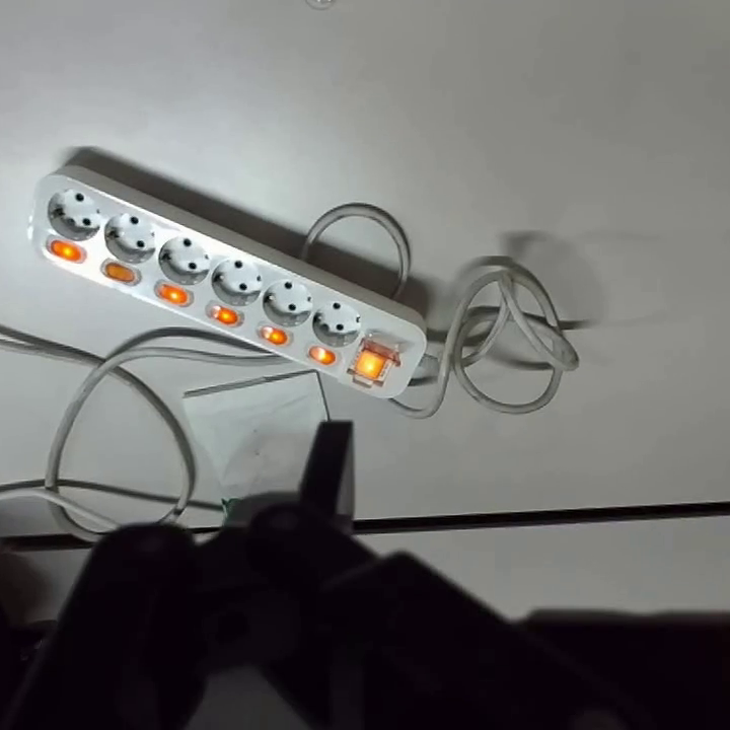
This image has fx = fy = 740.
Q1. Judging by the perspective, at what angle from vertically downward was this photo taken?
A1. about 29°

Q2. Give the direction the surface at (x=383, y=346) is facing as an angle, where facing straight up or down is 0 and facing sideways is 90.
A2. about 14°

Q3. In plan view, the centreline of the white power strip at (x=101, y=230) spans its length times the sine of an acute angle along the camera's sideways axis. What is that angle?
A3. about 65°

